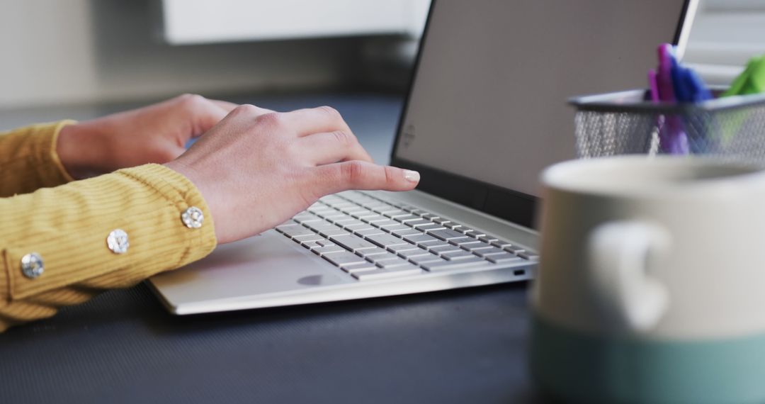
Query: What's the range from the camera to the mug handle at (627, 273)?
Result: The estimated depth of the mug handle at (627, 273) from the camera is 63.5 centimetres.
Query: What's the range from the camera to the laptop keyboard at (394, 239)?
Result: The estimated depth of the laptop keyboard at (394, 239) from the camera is 96.9 centimetres.
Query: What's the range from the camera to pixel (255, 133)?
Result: The estimated depth of pixel (255, 133) from the camera is 98.0 centimetres.
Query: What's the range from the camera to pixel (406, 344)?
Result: The estimated depth of pixel (406, 344) from the camera is 79.5 centimetres.
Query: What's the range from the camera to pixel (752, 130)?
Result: The estimated depth of pixel (752, 130) from the camera is 78.1 centimetres.
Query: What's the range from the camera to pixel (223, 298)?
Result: The estimated depth of pixel (223, 298) from the camera is 84.4 centimetres.
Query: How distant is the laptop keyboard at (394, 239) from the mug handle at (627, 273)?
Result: In the real scene, the mug handle at (627, 273) and the laptop keyboard at (394, 239) are separated by 35.0 centimetres, point to point.
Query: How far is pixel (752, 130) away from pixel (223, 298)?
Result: The real-world distance between pixel (752, 130) and pixel (223, 298) is approximately 33.6 centimetres.
